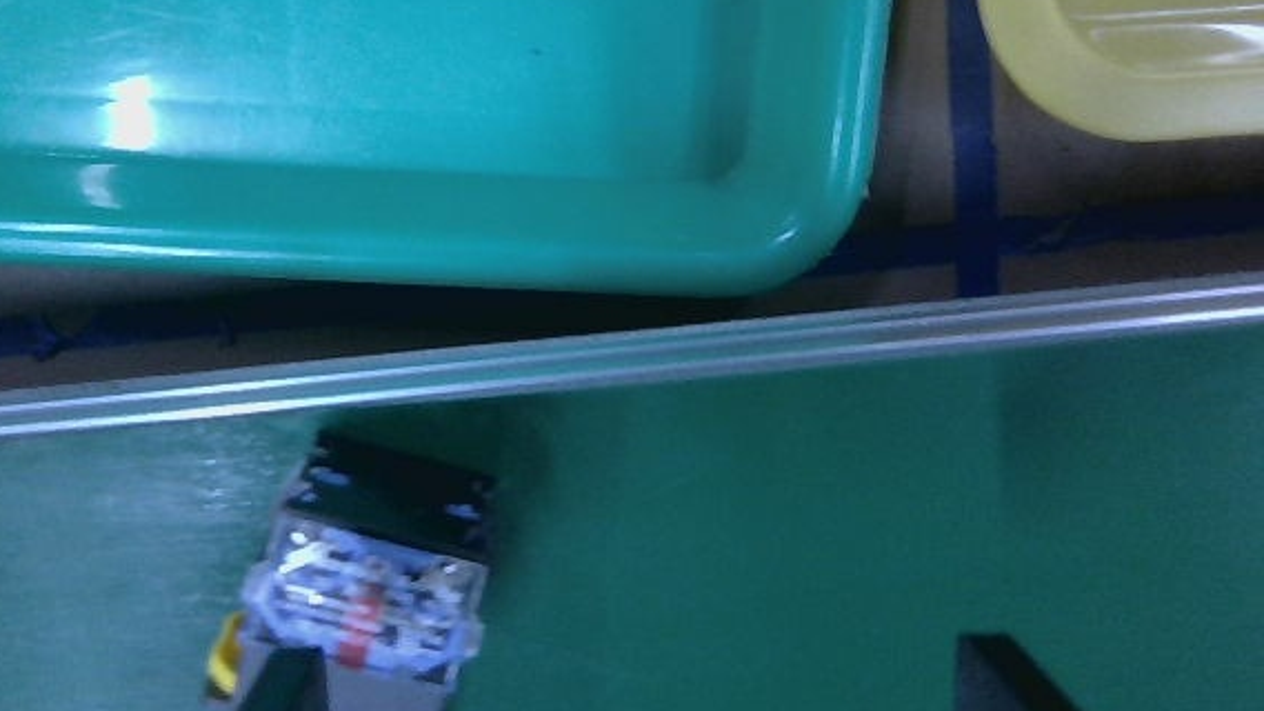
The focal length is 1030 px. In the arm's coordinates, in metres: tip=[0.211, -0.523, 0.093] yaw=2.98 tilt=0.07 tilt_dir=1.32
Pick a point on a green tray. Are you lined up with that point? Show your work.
Green tray: pixel (372, 18)
Where the gripper would land: (623, 579)
Gap right in the picture ~ -0.051 m
Gap up in the picture ~ 0.105 m
Picture right, in the arm's axes = (cos(yaw), sin(yaw)) = (cos(2.98), sin(2.98)) = (-0.987, 0.161)
Picture up, in the arm's axes = (-sin(yaw), cos(yaw)) = (-0.161, -0.987)
Move = gap right * picture right + gap up * picture up = -0.051 * (-0.987, 0.161) + 0.105 * (-0.161, -0.987) = (0.033, -0.112) m
Target = tip + move = (0.211, -0.523) + (0.033, -0.112) = (0.244, -0.635) m
Distance to move = sqrt(0.033**2 + (-0.112)**2) = 0.117 m
Lined up (within 0.02 m)? 0.117 >= 0.02, so no
